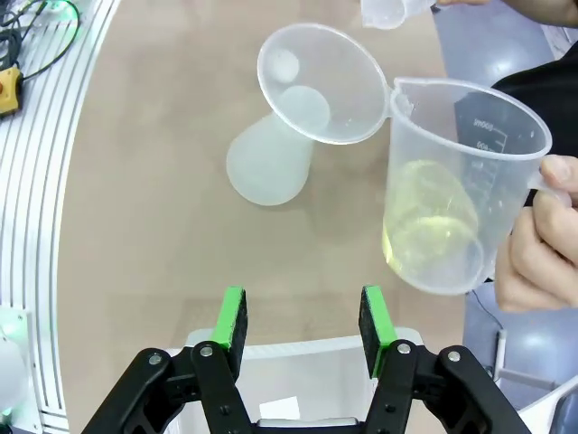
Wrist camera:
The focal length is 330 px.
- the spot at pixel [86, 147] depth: 357 millimetres
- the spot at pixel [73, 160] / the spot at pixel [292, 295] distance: 334 millimetres
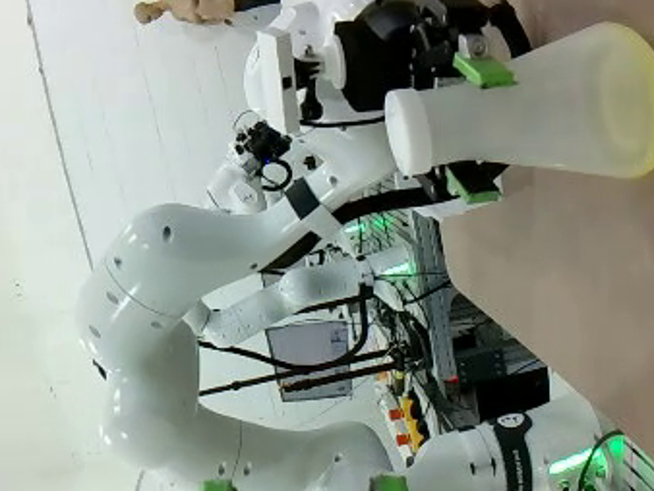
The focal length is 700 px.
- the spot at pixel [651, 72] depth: 404 millimetres
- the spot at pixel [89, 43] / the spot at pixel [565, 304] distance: 4267 millimetres
